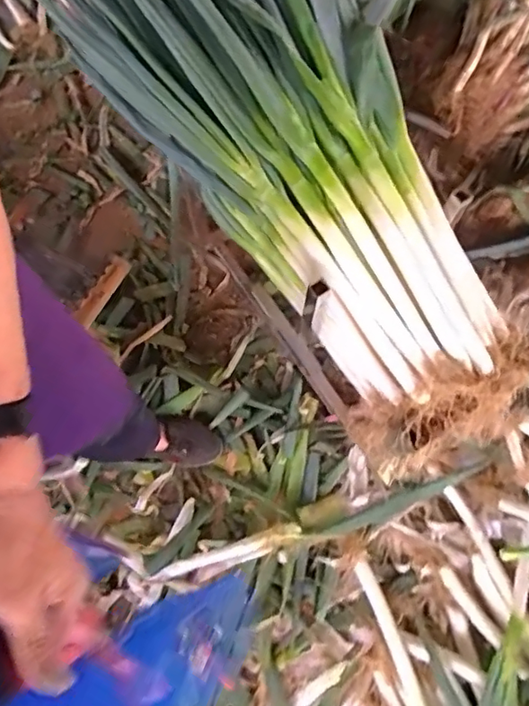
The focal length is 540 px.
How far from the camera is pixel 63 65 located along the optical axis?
1414mm

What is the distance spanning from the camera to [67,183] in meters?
1.332

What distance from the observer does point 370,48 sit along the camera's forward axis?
80.8 centimetres

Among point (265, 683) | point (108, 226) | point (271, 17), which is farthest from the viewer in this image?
point (108, 226)

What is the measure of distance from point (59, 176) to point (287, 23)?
0.795 metres

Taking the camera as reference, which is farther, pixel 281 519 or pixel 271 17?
pixel 281 519

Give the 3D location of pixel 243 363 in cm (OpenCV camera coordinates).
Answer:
(-4.6, 1.8, 121.9)

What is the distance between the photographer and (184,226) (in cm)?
126.7

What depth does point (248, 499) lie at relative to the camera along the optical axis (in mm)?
1099

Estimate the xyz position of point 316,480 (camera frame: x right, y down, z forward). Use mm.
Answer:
(106, 251, 1129)

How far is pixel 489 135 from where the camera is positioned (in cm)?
129.8

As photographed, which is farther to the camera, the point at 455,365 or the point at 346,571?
the point at 346,571

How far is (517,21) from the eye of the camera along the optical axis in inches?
46.92

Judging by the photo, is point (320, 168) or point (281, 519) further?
point (281, 519)

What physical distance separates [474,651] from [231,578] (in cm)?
45.1

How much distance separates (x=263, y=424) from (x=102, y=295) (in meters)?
0.437

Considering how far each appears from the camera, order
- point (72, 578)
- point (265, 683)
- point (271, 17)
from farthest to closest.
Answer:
point (265, 683) → point (271, 17) → point (72, 578)

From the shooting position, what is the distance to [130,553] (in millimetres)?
1064

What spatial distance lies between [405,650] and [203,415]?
0.568 meters

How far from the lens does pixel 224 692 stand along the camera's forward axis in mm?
1024

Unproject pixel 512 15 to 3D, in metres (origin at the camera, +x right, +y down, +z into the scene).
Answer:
(0.586, -0.798, 1.196)

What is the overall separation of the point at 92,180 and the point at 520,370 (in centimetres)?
106.9

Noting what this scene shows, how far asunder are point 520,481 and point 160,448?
69.6 cm
